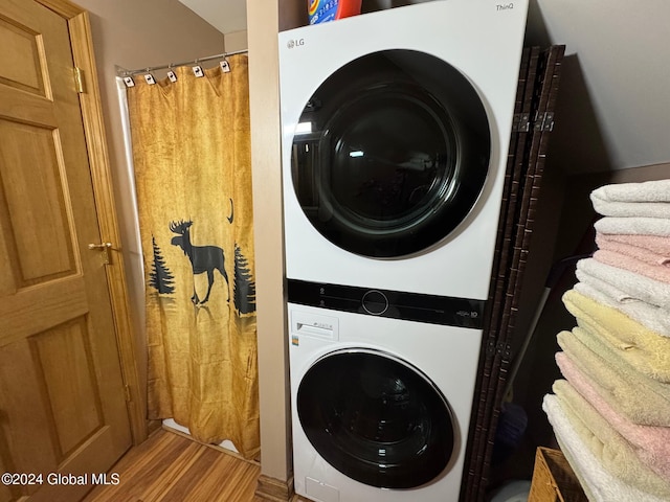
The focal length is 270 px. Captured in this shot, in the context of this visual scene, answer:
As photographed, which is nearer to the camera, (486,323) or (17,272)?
(486,323)

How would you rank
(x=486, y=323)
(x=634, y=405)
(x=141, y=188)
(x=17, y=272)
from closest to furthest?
(x=634, y=405)
(x=486, y=323)
(x=17, y=272)
(x=141, y=188)

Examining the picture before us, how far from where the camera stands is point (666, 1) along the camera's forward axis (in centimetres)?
59

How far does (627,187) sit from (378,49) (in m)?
0.67

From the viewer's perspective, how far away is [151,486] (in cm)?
129

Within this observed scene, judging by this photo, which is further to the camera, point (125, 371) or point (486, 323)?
point (125, 371)

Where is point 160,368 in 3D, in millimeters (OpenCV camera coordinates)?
(-988, 668, 1513)

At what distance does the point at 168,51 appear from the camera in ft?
5.03

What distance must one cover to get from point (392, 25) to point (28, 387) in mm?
1781

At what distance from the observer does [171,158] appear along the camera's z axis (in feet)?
4.20

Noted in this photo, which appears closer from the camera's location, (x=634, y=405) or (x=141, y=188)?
(x=634, y=405)

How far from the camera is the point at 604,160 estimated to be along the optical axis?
1.09 m

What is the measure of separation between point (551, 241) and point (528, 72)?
1089 millimetres

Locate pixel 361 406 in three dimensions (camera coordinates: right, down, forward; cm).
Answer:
(10, 59, 101)

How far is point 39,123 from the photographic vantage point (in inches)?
40.4

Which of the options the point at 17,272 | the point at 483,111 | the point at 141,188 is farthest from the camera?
the point at 141,188

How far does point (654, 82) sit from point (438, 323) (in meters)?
0.89

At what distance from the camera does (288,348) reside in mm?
1067

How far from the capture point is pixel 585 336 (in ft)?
1.77

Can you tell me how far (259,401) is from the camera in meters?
1.24

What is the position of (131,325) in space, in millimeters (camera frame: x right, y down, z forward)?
(-1067, 392, 1398)

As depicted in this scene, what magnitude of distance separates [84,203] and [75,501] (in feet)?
4.37

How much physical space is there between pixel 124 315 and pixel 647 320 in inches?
72.4
